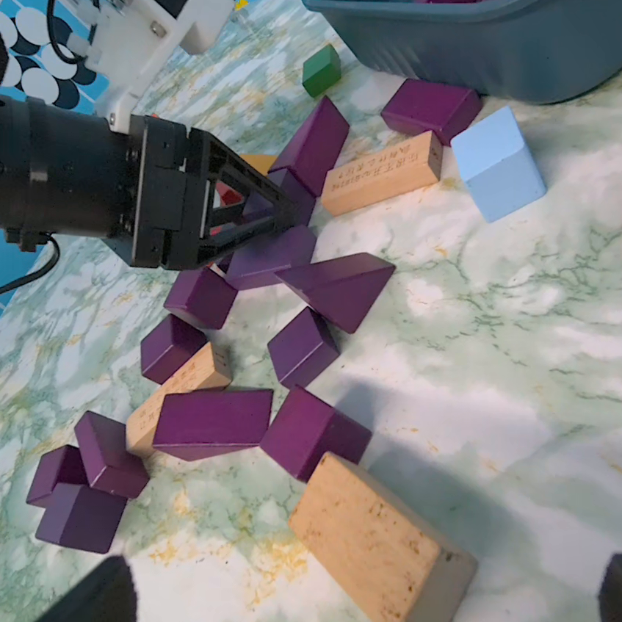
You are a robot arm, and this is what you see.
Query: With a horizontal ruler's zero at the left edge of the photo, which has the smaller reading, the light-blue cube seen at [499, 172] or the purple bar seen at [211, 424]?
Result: The purple bar
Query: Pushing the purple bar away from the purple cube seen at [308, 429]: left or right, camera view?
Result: Left
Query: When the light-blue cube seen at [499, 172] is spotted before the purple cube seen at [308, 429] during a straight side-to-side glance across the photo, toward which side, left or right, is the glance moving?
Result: Left
